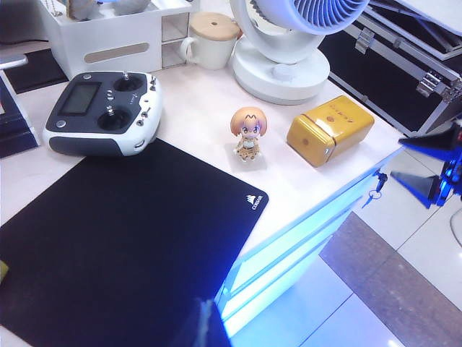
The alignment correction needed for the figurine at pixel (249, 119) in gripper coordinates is 0.023 m right and 0.082 m down.
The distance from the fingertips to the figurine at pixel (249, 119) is 0.400 m.
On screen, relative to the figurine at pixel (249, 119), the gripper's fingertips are lower.
